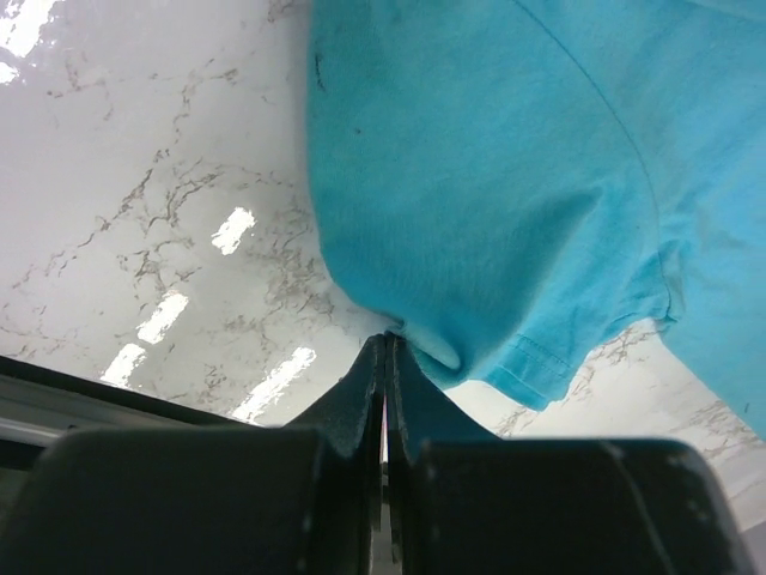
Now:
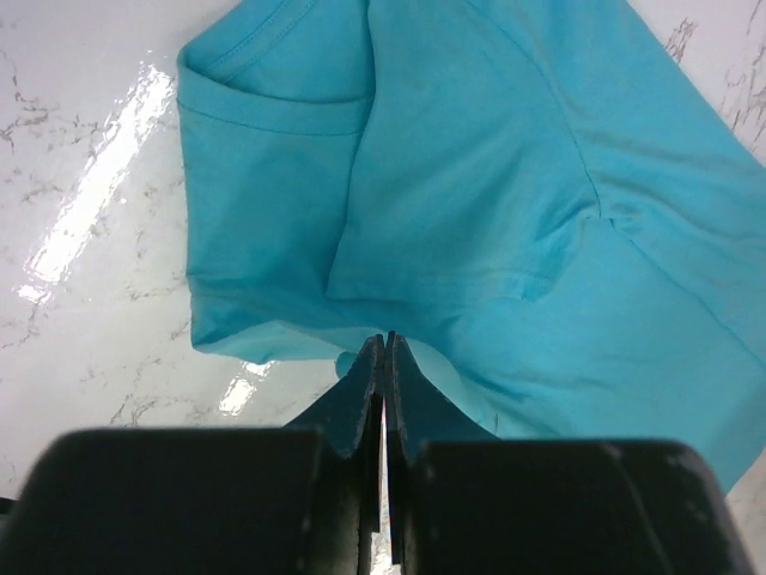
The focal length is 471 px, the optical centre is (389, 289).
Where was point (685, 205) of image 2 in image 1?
out of view
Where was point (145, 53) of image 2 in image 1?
out of view
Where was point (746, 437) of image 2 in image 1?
out of view
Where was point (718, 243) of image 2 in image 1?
out of view
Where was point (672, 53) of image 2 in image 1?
out of view
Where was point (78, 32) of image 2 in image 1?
out of view
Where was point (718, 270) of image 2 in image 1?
out of view
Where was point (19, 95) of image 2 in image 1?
out of view
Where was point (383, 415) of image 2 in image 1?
on the gripper
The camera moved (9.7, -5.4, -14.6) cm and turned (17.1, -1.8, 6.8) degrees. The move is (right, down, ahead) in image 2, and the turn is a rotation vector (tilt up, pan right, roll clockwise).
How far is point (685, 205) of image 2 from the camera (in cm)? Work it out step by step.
Same point in image 1: out of view, so can't triangulate
Depth ≈ 34.5 cm
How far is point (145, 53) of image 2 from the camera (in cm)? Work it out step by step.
Same point in image 1: out of view, so can't triangulate
Depth ≈ 22.0 cm
